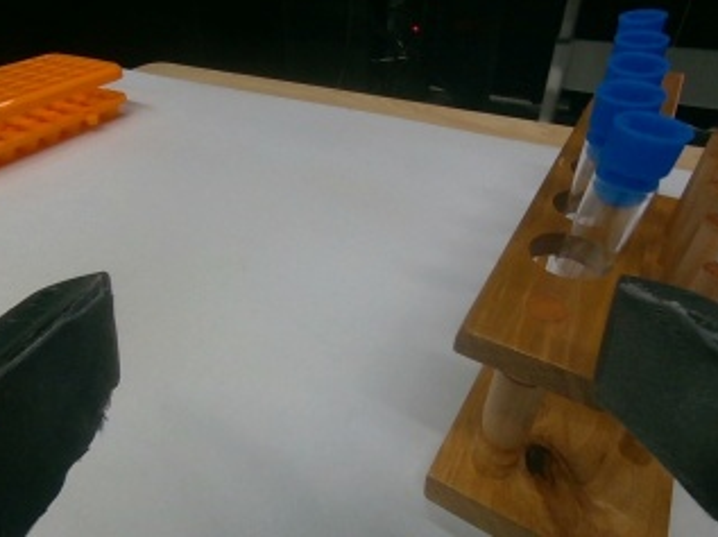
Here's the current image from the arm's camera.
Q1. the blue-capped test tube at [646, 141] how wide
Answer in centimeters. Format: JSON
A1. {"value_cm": 1.4}

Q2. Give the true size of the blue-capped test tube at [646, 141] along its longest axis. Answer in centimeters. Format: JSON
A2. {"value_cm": 4.4}

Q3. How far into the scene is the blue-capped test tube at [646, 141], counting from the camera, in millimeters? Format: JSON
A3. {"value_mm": 108}

